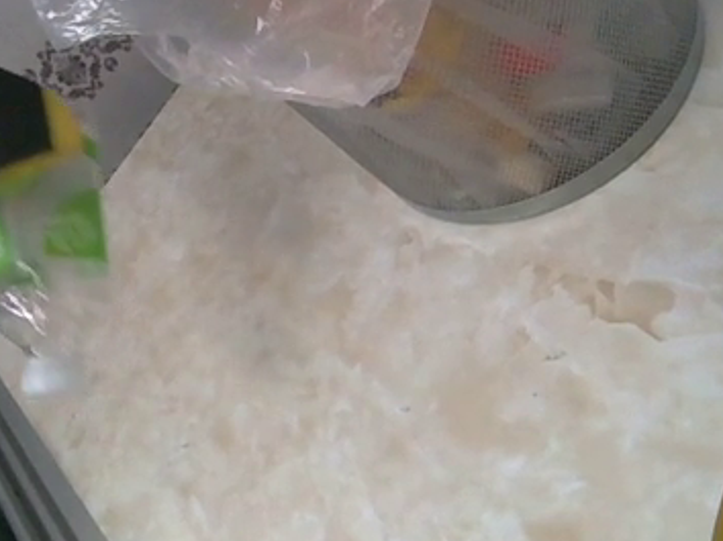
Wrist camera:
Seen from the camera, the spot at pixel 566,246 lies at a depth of 426 millimeters.
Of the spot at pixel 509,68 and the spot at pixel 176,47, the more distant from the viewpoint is the spot at pixel 509,68.
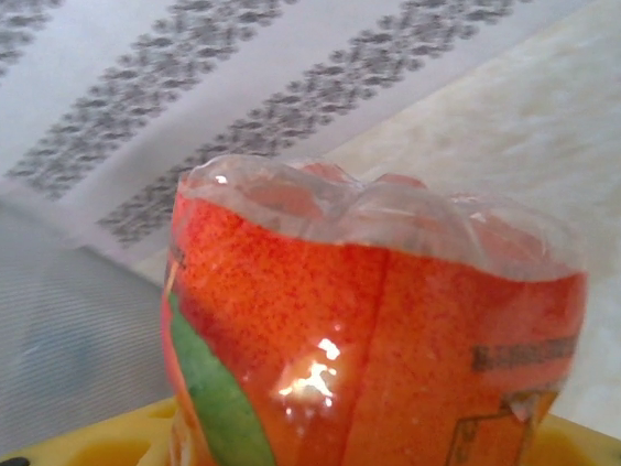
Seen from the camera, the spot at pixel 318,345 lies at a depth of 50 millimeters.
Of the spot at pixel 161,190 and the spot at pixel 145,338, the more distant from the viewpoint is the spot at pixel 161,190.
